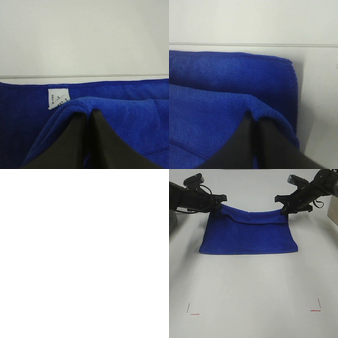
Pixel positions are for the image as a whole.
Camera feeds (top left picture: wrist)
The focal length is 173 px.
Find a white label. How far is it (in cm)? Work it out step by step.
Location: (58, 99)
Edges: (48, 99), (70, 98)
Apparent size = √((70 - 48)² + (99 - 98)²) = 22 px
True size ≈ 2.7 cm
Depth = focal length · true size / apparent size = 173 · 2.7 / 22 = 21.2 cm
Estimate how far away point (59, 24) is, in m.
0.284
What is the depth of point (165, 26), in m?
0.427
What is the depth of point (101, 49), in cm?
29.6
